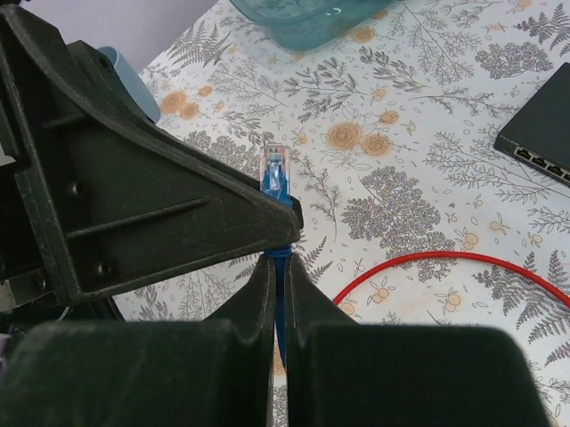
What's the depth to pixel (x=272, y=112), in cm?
approx. 45.9 centimetres
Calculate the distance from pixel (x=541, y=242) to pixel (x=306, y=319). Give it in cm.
approx. 31.4 centimetres
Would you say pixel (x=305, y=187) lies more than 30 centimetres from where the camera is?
yes
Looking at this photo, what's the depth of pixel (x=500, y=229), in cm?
approx. 31.8 centimetres
